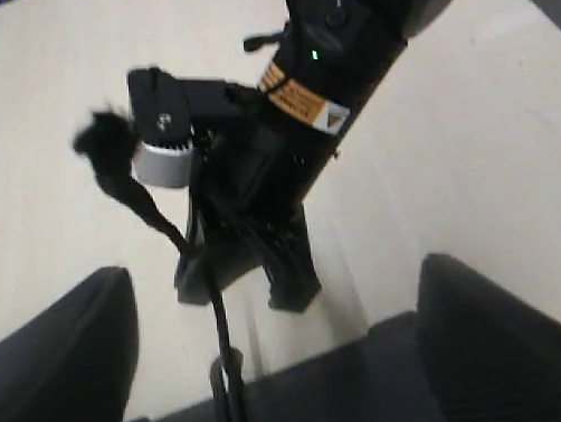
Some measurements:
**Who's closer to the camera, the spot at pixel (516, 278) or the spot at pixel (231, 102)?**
spot at pixel (231, 102)

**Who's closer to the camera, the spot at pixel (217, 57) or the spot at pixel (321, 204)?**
spot at pixel (321, 204)

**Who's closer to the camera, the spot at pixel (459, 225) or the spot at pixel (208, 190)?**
spot at pixel (208, 190)

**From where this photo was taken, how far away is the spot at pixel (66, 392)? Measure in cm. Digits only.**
8.6

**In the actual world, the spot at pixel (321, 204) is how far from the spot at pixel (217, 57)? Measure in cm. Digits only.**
25.4

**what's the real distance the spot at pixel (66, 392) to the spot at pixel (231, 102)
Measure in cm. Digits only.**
22.2

